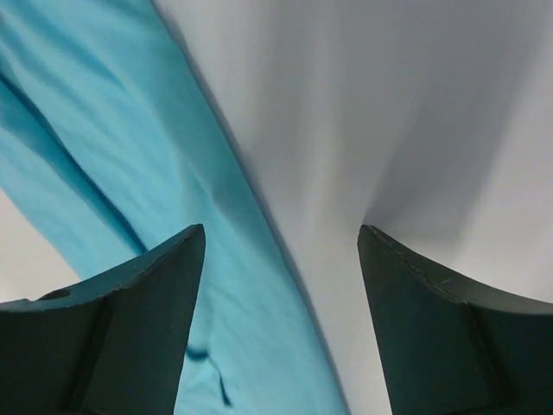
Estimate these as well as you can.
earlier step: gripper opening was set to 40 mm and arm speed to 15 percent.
Q: Depth to the spot at 366,27, please. No need to be exact.
A: 4 inches.
Q: The spot seen at 104,147 and the spot at 445,238: which one is nearer to the camera?
A: The spot at 445,238.
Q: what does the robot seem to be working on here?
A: probably handling some fabric
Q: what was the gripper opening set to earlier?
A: the gripper opening was set to 40 mm.
Q: Is the spot at 505,185 in front of the spot at 258,315, as seen from the camera? Write 1 for yes and 0 for no.
A: 1
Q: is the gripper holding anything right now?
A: no, the jaws are open with nothing gripped between them.
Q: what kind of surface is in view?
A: a plain, pale, smooth-looking surface
